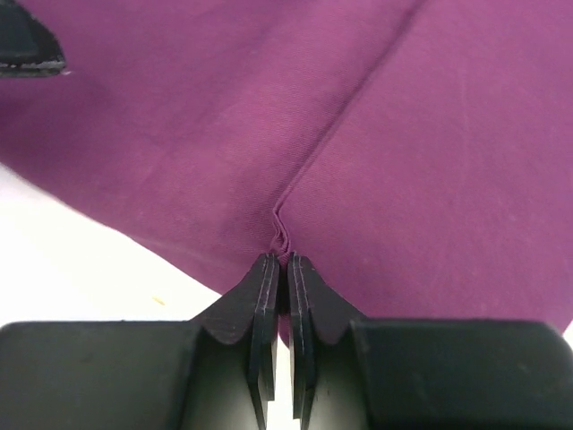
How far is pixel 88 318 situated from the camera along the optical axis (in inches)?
7.60

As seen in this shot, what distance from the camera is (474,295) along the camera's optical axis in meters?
0.181

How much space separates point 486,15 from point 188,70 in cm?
17.1

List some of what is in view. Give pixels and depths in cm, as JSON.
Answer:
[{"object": "cloth", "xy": [403, 133], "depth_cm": 18.8}]

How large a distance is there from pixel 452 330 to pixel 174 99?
0.607ft

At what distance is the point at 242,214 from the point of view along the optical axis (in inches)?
6.85

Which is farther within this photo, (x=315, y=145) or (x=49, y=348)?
(x=315, y=145)

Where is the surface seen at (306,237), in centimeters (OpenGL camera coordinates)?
(1.1, -1.2, -17.4)

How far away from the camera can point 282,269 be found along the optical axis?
13.4 cm

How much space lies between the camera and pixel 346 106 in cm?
18.7

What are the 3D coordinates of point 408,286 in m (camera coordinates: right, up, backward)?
(0.063, -0.037, -0.178)

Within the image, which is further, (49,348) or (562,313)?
(562,313)

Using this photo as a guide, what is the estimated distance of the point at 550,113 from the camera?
0.649ft

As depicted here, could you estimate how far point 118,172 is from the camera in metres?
0.180

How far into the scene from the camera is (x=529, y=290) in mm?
185

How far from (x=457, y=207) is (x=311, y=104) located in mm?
94

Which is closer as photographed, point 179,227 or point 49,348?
point 49,348

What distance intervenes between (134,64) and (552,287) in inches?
10.08
